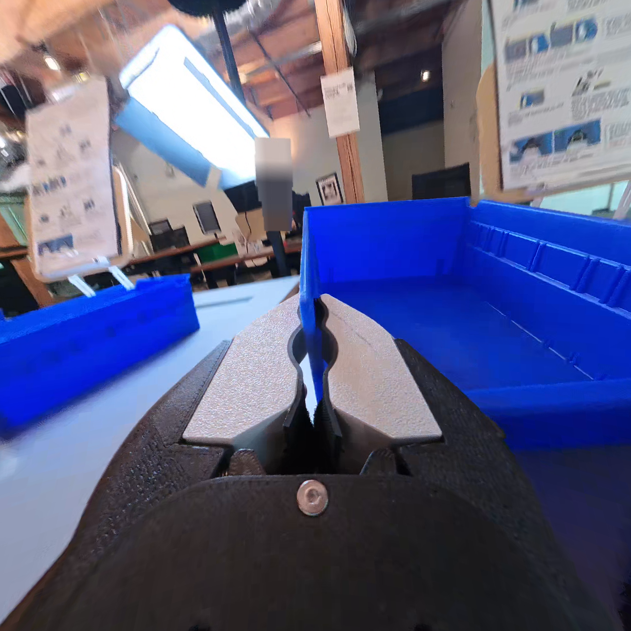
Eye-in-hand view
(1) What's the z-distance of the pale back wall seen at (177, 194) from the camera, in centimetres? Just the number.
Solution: 489.4
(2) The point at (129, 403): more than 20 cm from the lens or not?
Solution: Yes
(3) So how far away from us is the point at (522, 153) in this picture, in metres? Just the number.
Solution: 0.453
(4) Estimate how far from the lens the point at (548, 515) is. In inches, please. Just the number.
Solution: 6.5
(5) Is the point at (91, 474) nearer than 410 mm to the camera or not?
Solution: Yes
